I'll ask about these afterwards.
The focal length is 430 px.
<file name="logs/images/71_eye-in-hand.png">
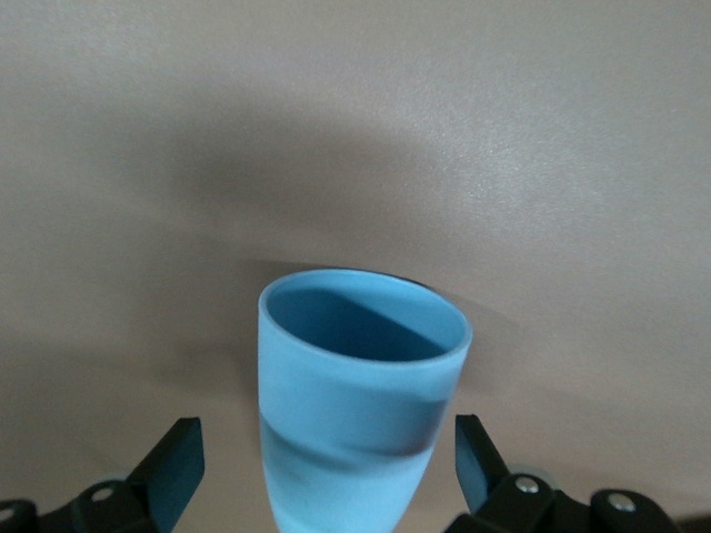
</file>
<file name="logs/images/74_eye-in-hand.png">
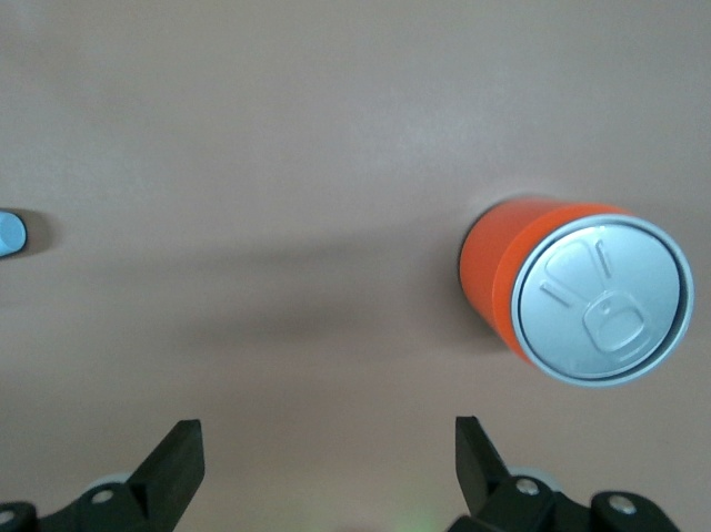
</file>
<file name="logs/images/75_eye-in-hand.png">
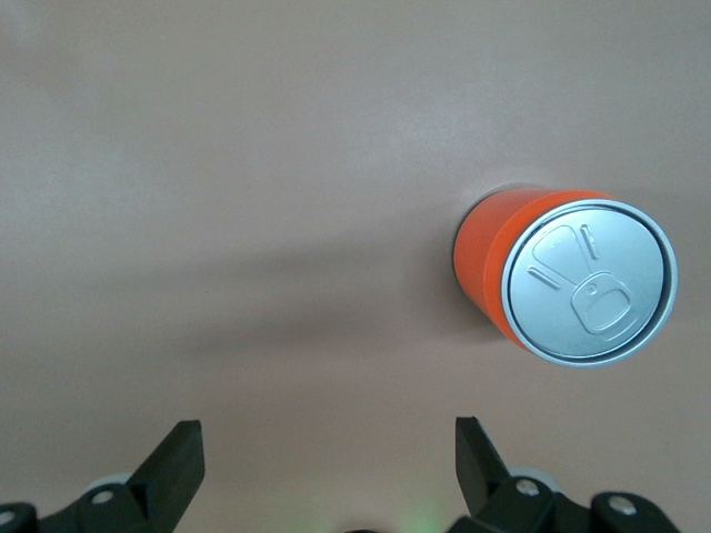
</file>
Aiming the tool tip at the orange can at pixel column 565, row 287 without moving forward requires 213 millimetres to the right and 13 millimetres up.
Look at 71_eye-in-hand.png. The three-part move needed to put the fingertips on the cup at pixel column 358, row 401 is 11 millimetres to the right, 20 millimetres up and 24 millimetres back.
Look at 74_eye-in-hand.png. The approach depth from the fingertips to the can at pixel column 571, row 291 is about 235 millimetres.
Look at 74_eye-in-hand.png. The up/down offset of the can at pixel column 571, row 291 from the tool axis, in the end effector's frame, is 11 millimetres up.
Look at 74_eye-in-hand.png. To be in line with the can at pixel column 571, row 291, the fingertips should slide 211 millimetres to the right.
